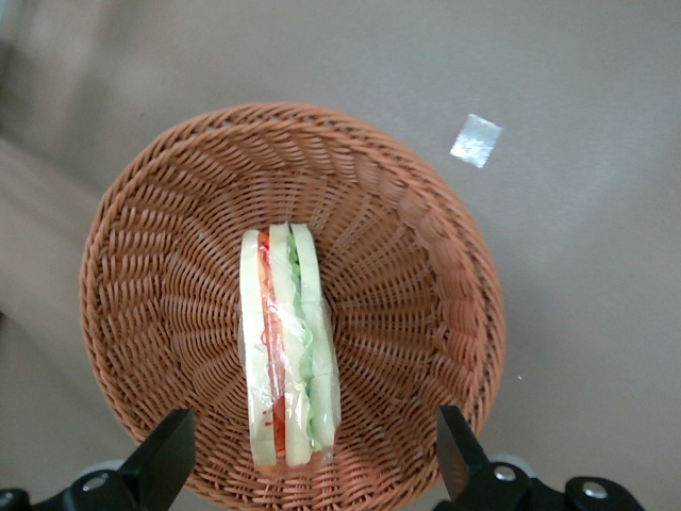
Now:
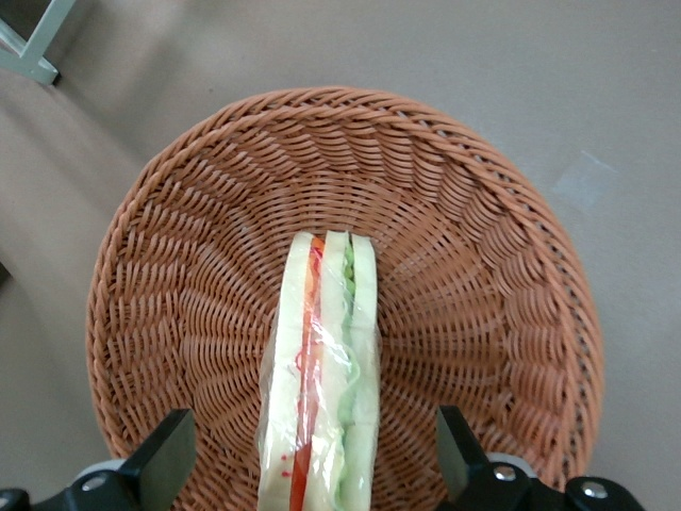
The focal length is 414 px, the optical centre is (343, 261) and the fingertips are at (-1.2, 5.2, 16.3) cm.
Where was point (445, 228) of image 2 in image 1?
[368, 202]
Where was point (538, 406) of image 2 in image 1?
[464, 332]
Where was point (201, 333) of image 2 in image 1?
[186, 330]
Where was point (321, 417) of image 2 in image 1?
[288, 377]
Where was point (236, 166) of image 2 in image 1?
[180, 184]
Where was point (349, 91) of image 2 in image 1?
[259, 106]
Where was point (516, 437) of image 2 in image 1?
[453, 359]
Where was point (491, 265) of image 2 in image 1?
[411, 226]
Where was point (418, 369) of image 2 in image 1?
[369, 322]
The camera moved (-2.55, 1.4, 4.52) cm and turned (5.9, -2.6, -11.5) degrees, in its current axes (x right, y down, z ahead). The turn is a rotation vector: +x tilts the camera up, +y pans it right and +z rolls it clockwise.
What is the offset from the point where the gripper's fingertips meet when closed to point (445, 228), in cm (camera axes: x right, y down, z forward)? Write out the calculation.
Same point in image 1: (368, 202)
Lens distortion: small
With the camera's turn undone = (368, 202) rotated by (-5.9, 2.6, 11.5) degrees = (393, 253)
Shift in x = 393 − 445 = -52 px
Pixels from centre = 393 − 343 = 50 px
Depth = (focal length × move right − pixels from centre × move ahead) / shift = (414 × (-2.55) − 50 × 4.52) / (-52) = (-1055.7 − 226) / (-52) = -1281.7 / (-52) = 24.6 cm
Right of the camera = (x − centre x) × depth / focal length = (445 − 343) × 24.6 / 414 = 6.1 cm
Down from the camera = (y − centre y) × depth / focal length = (228 − 261) × 24.6 / 414 = -2.0 cm
From the fingertips = (right, down, depth) − fingertips = (6.1, -2.0, 24.6) − (-1.2, 5.2, 16.3) = (7.3, -7.2, 8.3) cm
Between the fingers? no
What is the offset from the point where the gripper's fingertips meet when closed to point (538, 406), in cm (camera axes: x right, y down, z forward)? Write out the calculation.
Same point in image 1: (464, 332)
Lens distortion: small
With the camera's turn undone = (464, 332) rotated by (-5.9, 2.6, 11.5) degrees = (466, 404)
Shift in x = 466 − 538 = -72 px
Pixels from centre = 466 − 343 = 123 px
Depth = (focal length × move right − pixels from centre × move ahead) / shift = (414 × (-2.55) − 123 × 4.52) / (-72) = (-1055.7 − 555.96) / (-72) = -1611.66 / (-72) = 22.4 cm
Right of the camera = (x − centre x) × depth / focal length = (538 − 343) × 22.4 / 414 = 10.6 cm
Down from the camera = (y − centre y) × depth / focal length = (406 − 261) × 22.4 / 414 = 7.8 cm
From the fingertips = (right, down, depth) − fingertips = (10.6, 7.8, 22.4) − (-1.2, 5.2, 16.3) = (11.8, 2.6, 6.1) cm
Between the fingers? no
